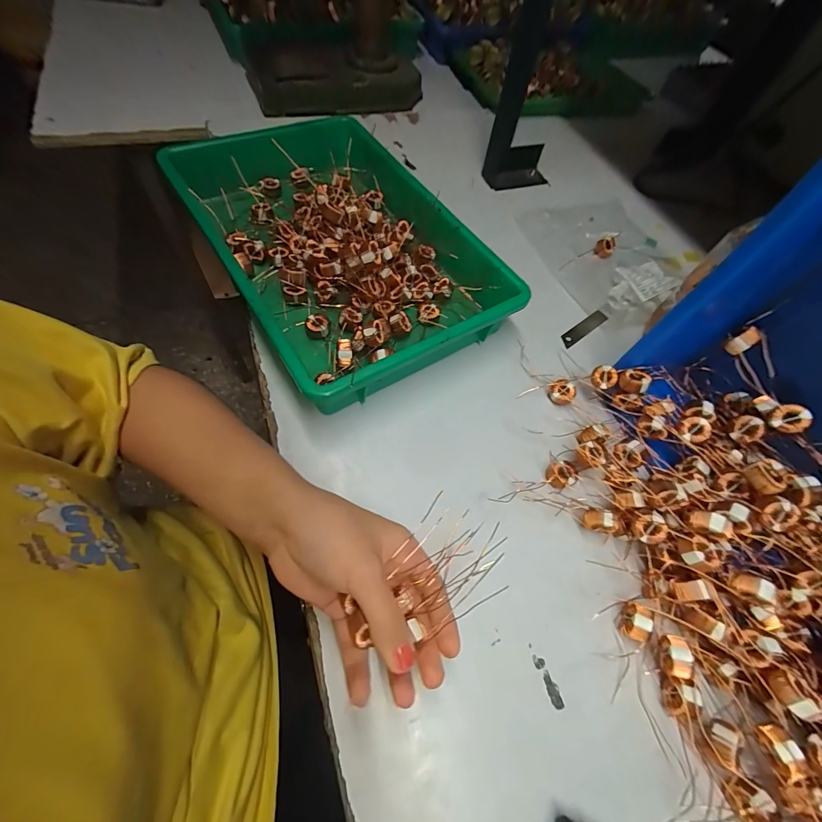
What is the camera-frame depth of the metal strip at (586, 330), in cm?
44.4
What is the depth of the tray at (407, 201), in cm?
41.5
